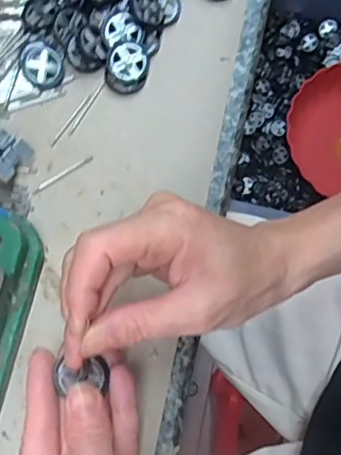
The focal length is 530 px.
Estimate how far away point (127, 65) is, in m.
0.346
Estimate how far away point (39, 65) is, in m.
0.348
